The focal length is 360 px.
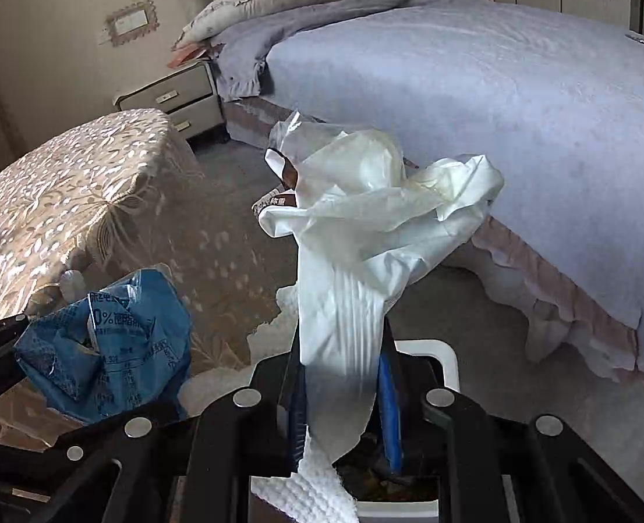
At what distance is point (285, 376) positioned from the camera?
0.09 meters

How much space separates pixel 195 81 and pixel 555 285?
1624 millimetres

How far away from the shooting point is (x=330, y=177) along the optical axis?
0.12m

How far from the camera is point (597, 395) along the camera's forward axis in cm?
51.8

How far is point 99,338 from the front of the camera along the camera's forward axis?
118mm

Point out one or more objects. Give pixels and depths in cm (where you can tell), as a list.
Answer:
- white textured paper towel (316, 497): 9.3 cm
- white bin (438, 357)
- embroidered beige cloth (54, 188): 35.0 cm
- lilac-grey cover (520, 95): 45.1 cm

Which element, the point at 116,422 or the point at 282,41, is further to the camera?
the point at 282,41

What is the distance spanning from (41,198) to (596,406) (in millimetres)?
966

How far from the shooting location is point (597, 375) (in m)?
0.54

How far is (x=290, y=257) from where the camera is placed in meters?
1.01

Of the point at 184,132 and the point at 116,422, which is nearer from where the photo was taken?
the point at 116,422

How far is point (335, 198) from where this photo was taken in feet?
0.36

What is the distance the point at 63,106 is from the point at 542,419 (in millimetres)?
2091

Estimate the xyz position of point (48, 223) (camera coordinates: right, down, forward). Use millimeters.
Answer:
(-276, -34, 281)

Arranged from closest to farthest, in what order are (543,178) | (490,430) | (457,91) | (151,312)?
(490,430)
(151,312)
(543,178)
(457,91)

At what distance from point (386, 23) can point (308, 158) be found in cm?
116.9

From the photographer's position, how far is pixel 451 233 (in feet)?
0.36

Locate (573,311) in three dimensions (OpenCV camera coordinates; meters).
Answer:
(0.378, 0.081, 0.441)
